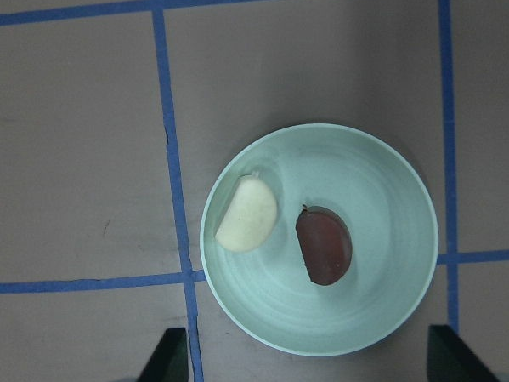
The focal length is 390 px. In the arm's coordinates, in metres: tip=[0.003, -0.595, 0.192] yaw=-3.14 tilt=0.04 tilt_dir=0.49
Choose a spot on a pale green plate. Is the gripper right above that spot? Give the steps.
Pale green plate: pixel (336, 168)
Going straight down, the gripper lands at: (297, 240)
Error right in the image ≈ 0.035 m
Error up in the image ≈ 0.057 m
Image right, in the arm's axes = (cos(yaw), sin(yaw)) = (cos(-3.14), sin(-3.14)) = (-1.000, -0.002)
Image up, in the arm's axes = (-sin(yaw), cos(yaw)) = (0.002, -1.000)
Move = error right × image right + error up × image up = 0.035 × (-1.000, -0.002) + 0.057 × (0.002, -1.000) = (-0.035, -0.057) m
New position = tip + move = (0.003, -0.595) + (-0.035, -0.057) = (-0.032, -0.652) m
Length of the move = √((-0.035)² + (-0.057)²) = 0.067 m
Lined up (within 0.02 m)? 0.067 ≥ 0.02, so no
